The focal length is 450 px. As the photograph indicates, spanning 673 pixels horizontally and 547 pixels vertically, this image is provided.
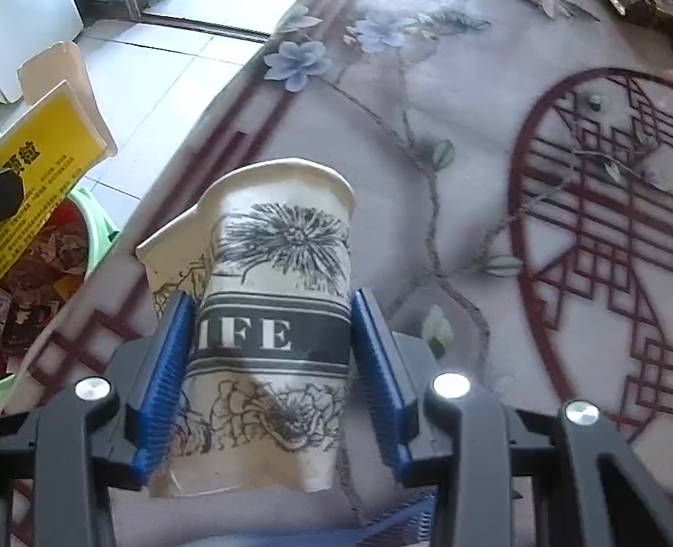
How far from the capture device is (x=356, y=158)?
12.50 inches

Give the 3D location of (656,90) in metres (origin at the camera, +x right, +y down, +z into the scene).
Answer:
(0.356, -0.171, 0.372)

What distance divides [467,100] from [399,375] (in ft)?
1.042

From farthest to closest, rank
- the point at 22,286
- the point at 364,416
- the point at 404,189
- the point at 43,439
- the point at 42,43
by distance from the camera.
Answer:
the point at 42,43 > the point at 22,286 > the point at 404,189 > the point at 364,416 > the point at 43,439

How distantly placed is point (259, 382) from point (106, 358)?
200mm

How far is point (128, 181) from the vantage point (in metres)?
1.173

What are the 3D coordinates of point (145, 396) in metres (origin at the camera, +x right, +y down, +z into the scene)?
(-0.036, 0.025, 0.080)

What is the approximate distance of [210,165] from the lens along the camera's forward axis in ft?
1.019

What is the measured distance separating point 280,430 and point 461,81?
0.346 metres

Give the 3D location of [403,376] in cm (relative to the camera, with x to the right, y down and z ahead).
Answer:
(1.4, 2.1, 9.1)

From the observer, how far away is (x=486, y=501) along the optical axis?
0.060 metres

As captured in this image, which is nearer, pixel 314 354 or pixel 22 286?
pixel 314 354

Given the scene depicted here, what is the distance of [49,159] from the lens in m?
0.150

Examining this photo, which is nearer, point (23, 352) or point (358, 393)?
point (358, 393)

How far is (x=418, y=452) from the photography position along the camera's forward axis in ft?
0.249

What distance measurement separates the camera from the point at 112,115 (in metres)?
1.274

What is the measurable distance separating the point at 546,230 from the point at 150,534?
317 millimetres

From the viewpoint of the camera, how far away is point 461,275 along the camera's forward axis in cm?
28.4

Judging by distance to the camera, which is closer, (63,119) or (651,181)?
(63,119)

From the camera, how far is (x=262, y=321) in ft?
0.329

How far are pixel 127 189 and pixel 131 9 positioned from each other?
89.2cm

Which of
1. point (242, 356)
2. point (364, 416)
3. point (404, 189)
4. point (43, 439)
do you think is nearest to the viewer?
point (43, 439)

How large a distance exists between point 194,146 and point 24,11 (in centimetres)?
150.7
